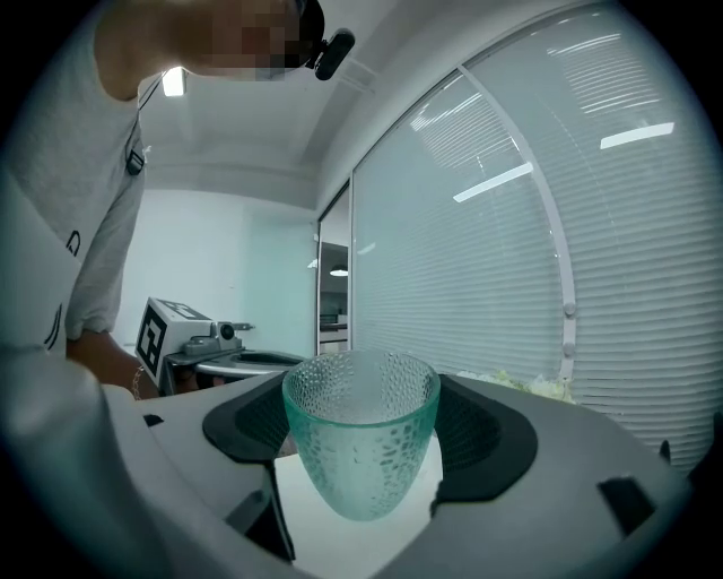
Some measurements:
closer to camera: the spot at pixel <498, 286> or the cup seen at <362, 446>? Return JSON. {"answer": "cup seen at <362, 446>"}
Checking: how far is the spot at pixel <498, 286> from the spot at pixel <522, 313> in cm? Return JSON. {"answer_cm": 10.8}
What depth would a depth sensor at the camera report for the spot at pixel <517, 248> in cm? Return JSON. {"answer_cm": 39.4}
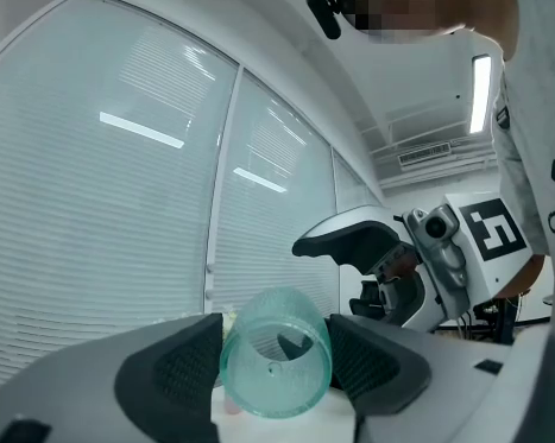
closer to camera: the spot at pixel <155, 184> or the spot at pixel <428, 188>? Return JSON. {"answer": "spot at pixel <155, 184>"}
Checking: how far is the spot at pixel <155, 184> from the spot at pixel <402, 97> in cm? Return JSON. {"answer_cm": 317.5}
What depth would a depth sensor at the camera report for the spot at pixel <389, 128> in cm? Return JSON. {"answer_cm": 260.7}
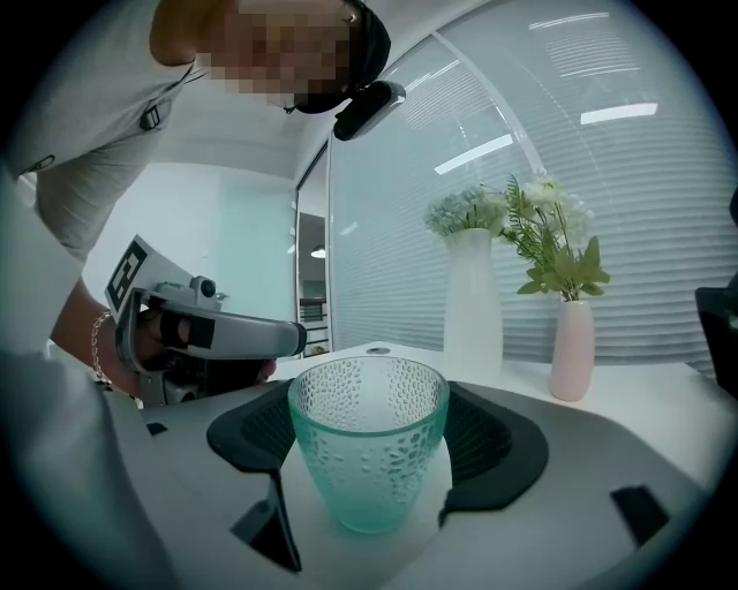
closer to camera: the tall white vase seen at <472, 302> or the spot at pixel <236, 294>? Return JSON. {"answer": "tall white vase seen at <472, 302>"}
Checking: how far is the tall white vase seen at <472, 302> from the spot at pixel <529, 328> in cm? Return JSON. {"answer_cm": 29.1}
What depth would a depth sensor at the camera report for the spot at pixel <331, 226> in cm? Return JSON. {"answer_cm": 113.9}
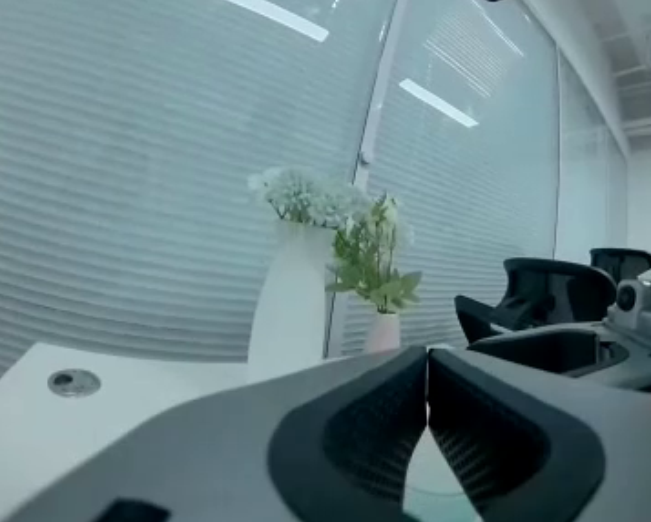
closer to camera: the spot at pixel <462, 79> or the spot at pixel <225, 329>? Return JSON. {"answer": "spot at pixel <225, 329>"}
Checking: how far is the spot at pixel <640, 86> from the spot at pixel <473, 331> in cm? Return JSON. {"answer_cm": 385.5}
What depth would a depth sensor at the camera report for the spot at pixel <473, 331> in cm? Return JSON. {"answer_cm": 64.3}
